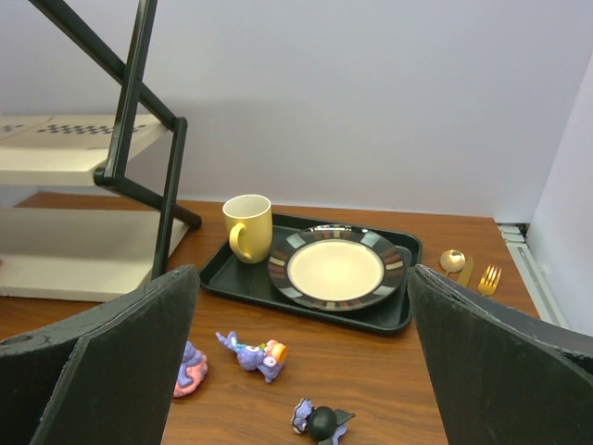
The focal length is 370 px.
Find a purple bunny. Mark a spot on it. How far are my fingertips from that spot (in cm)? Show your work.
Where the fingertips would meet: at (300, 272), depth ≈ 14.9 cm
Purple bunny: at (252, 357), depth ≈ 44.5 cm
Ahead = object depth - fingertip depth = 44.5 - 14.9 = 29.6 cm
Right of the fingertips ≈ -6.1 cm
Down from the fingertips ≈ 14.0 cm
Total distance = sqrt(ahead^2 + right^2 + down^2) = sqrt(29.6^2 + (-6.1)^2 + 14.0^2) = 33.3 cm
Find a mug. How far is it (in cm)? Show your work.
Pixel: (247, 212)
Opposite edges: (246, 194), (250, 263)
Size in pixels = sqrt((250 - 246)^2 + (263 - 194)^2) = 69 px
Physical size ≈ 11.9 cm
Depth = focal length * physical size / size in pixels = 370 * 11.9 / 69 = 63.8 cm
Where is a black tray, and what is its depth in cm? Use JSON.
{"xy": [232, 278], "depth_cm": 61.5}
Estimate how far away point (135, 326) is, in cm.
9.6
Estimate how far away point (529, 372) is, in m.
0.07
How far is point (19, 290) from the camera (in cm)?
58.9
